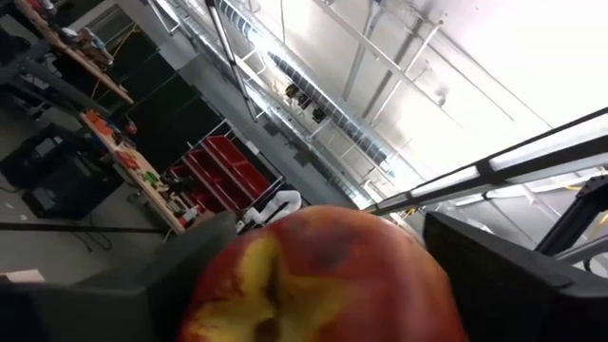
Operator: The apple located at (323, 275): nearer than 80 mm to the end effector's fingertips? Return a boolean.
Robot: true
